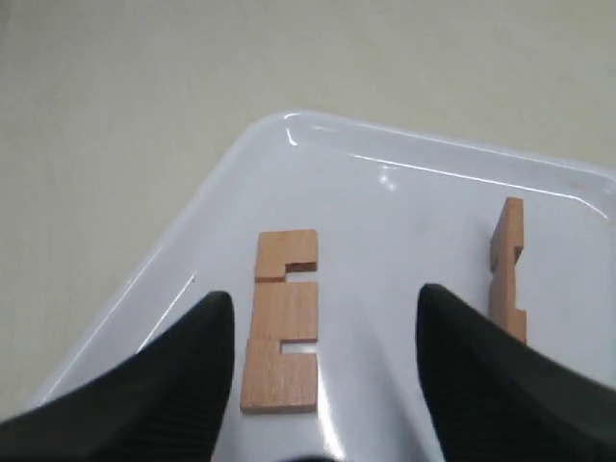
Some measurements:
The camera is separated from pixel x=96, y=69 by 31.9 centimetres.
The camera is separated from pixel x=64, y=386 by 16.2 centimetres.
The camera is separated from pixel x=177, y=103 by 28.9 centimetres.
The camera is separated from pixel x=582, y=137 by 25.1 centimetres.
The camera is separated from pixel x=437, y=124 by 26.4 centimetres.
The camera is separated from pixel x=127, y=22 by 36.8 centimetres.
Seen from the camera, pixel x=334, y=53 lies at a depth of 32.4 centimetres.
